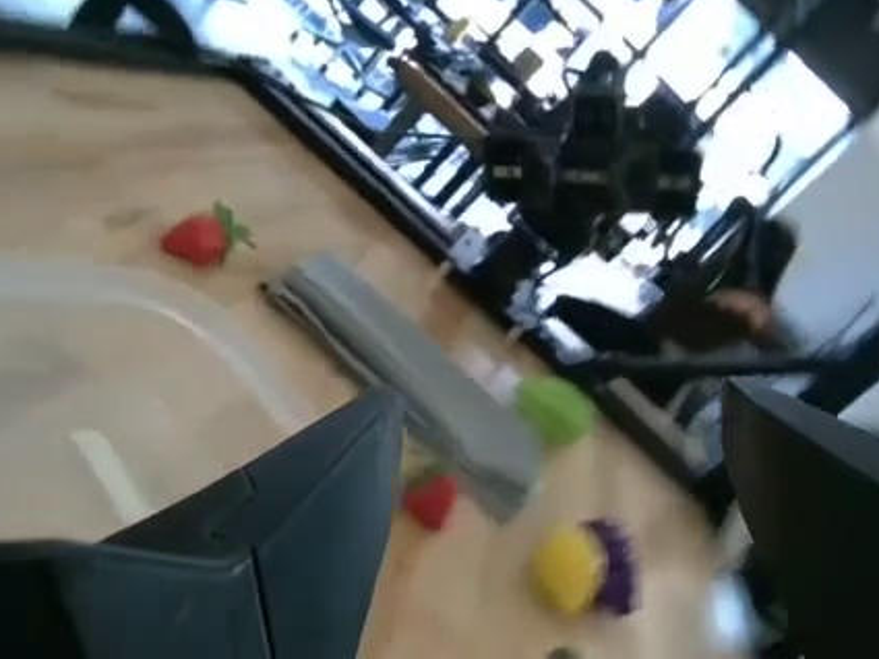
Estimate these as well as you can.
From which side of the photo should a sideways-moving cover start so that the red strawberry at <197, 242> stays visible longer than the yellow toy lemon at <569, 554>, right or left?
Right
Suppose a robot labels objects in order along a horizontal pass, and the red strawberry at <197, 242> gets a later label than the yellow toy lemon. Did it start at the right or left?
Right
